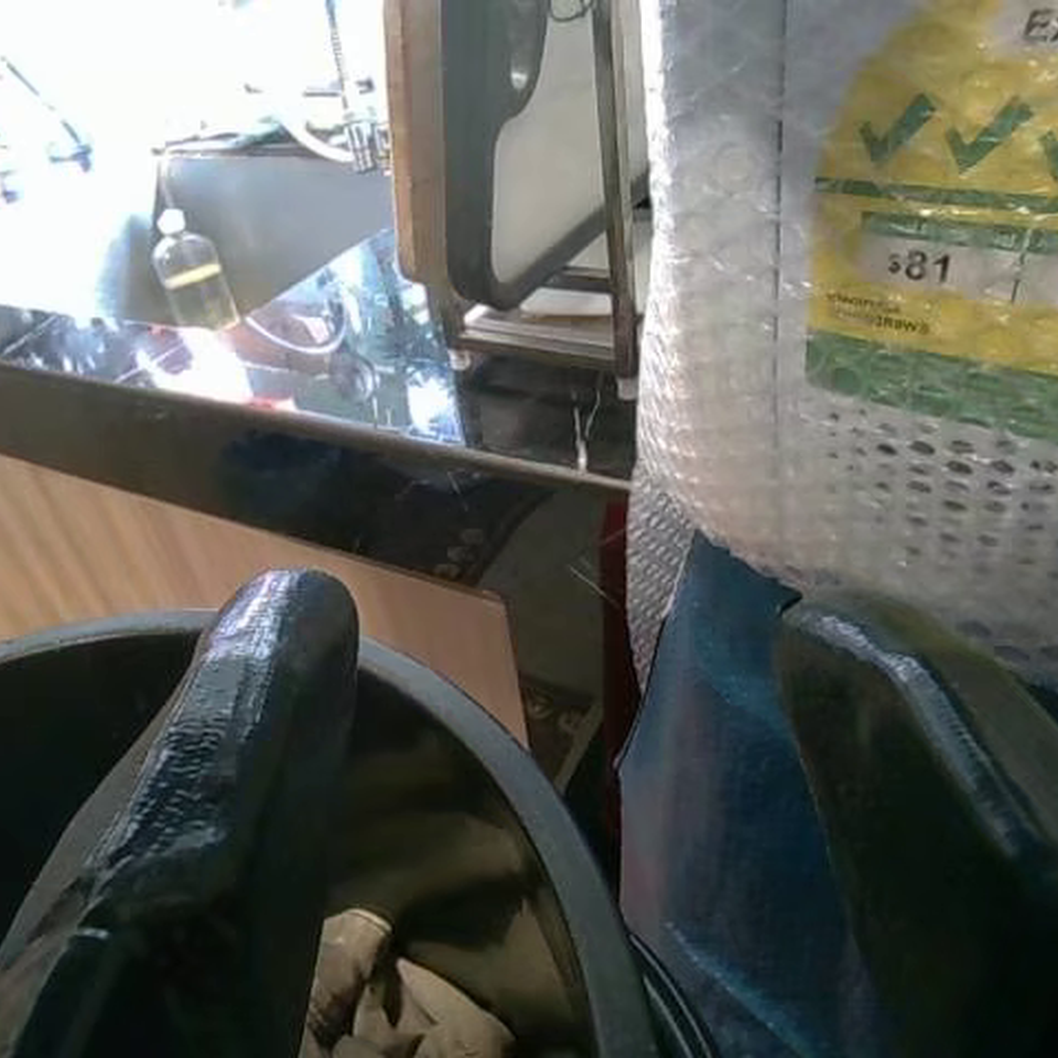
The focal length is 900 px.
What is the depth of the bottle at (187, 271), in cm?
94.4
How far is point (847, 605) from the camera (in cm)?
9.3
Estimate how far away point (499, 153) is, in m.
0.36
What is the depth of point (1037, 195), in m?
0.15
